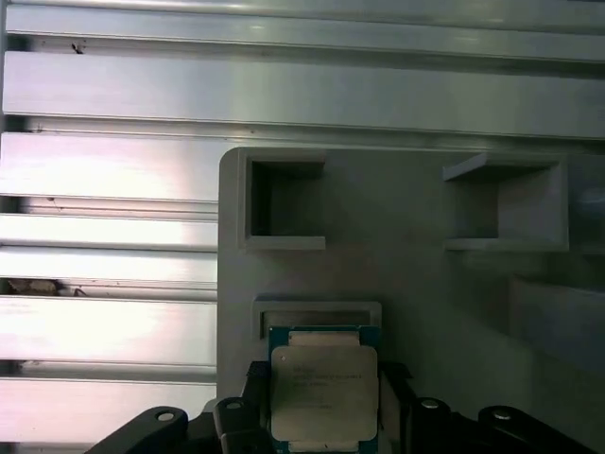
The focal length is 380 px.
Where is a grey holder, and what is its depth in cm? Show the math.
Location: (511, 196)
Edges: (456, 202), (566, 202)
Span in pixels = 566 - 456 = 110 px
Physical span ~ 4.6 cm
Depth = focal length * physical span / span in pixels = 380 * 4.6 / 110 = 15.9 cm
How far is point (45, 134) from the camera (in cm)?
18.2
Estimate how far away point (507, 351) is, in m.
0.181
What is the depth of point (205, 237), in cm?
18.3
